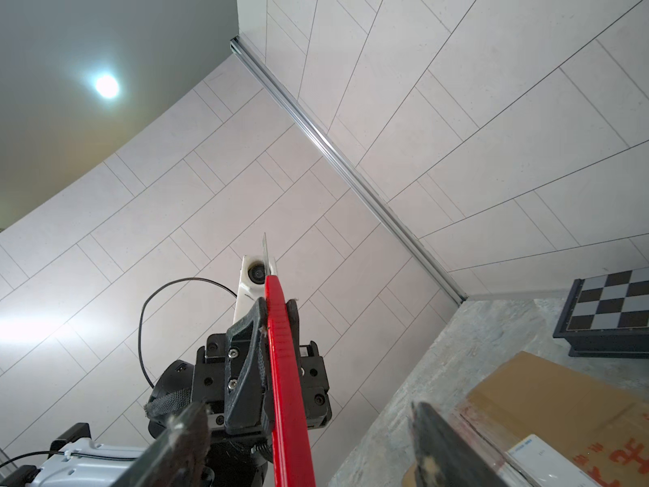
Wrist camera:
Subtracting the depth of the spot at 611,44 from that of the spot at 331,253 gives 43.8 cm.
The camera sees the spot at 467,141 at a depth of 52.2 cm.
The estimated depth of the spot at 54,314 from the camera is 59.5 cm.
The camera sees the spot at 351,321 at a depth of 75.3 cm.
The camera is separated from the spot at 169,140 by 73.9 cm.
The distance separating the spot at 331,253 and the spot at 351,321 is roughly 18.5 cm.
